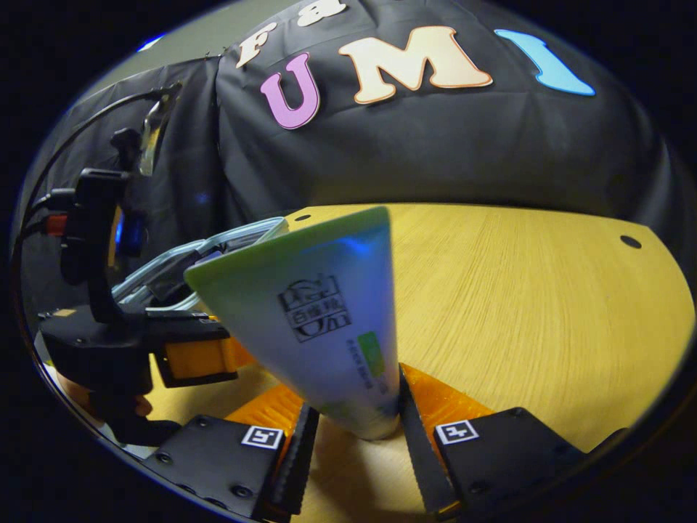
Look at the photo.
point (412, 357) depth estimate (cm): 18.2
distance from camera to the green-edged tube at (314, 319) (cm): 5.7
camera distance point (385, 172) minus point (271, 367) (cm): 53.6
point (410, 295) camera distance (cm): 26.5
point (437, 383) z distance from camera (cm): 10.5
point (451, 383) z-depth (cm): 14.4
